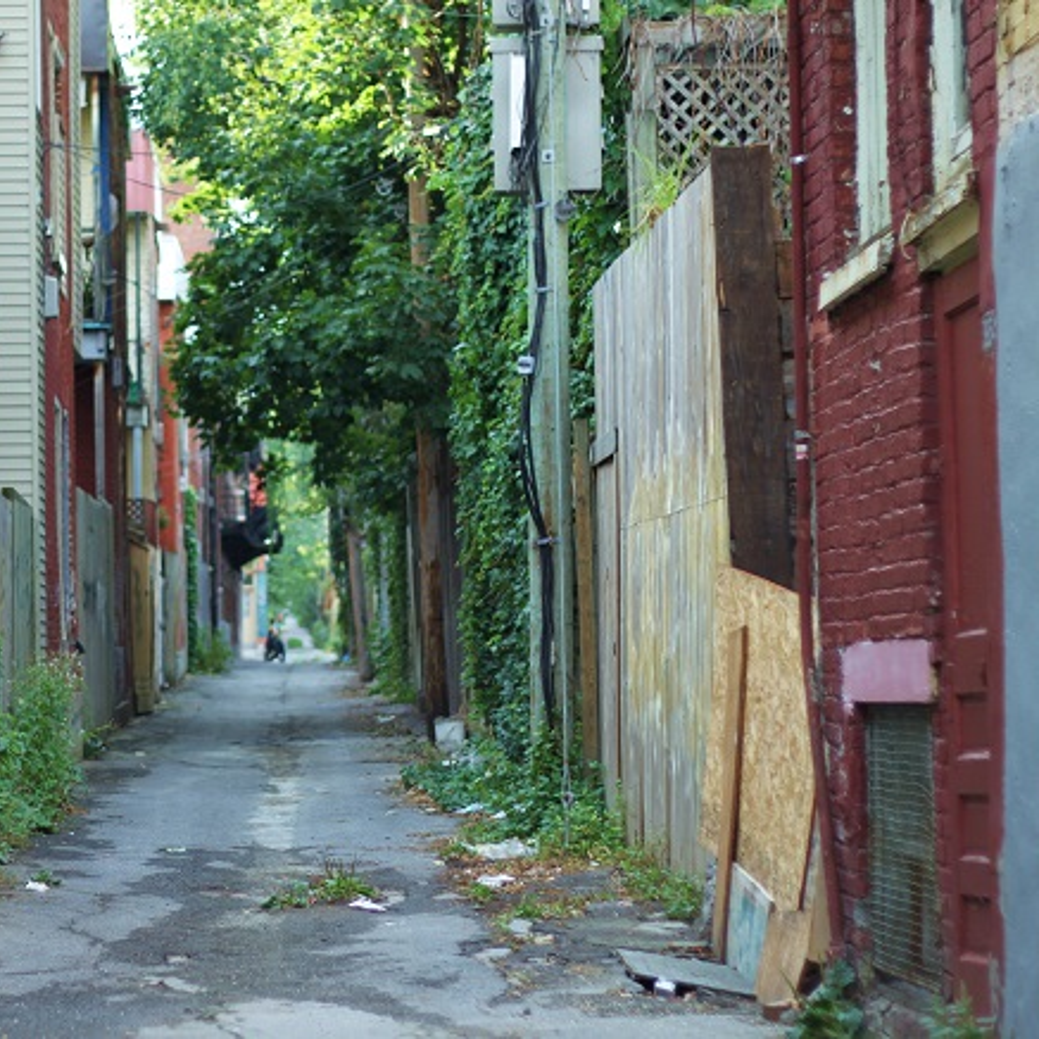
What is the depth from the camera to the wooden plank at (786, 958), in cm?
840.6
